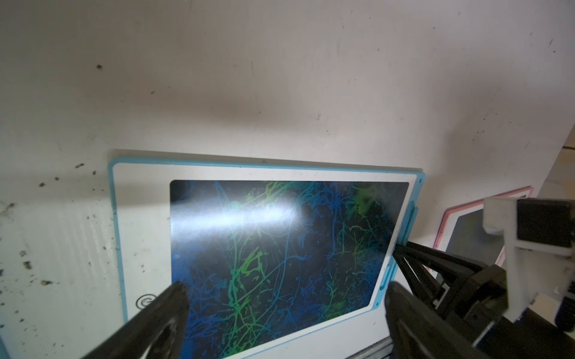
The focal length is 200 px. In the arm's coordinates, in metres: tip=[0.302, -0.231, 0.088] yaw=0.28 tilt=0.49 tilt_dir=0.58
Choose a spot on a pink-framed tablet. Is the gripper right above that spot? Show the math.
Pink-framed tablet: at (474, 244)
Spot straight below the gripper: (244, 219)
Error right in the picture ≈ 0.416 m
Error up in the picture ≈ -0.151 m
Picture right, in the arm's axes = (cos(yaw), sin(yaw)) = (cos(0.28), sin(0.28)) = (0.961, 0.276)
Picture up, in the arm's axes = (-sin(yaw), cos(yaw)) = (-0.276, 0.961)
Move = error right × picture right + error up × picture up = 0.416 × (0.961, 0.276) + (-0.151) × (-0.276, 0.961) = (0.441, -0.030) m
Target = tip + move = (0.302, -0.231) + (0.441, -0.030) = (0.743, -0.261) m
Length of the move = √(0.441² + (-0.030)²) = 0.442 m
Lined up (within 0.02 m)? 0.442 ≥ 0.02, so no
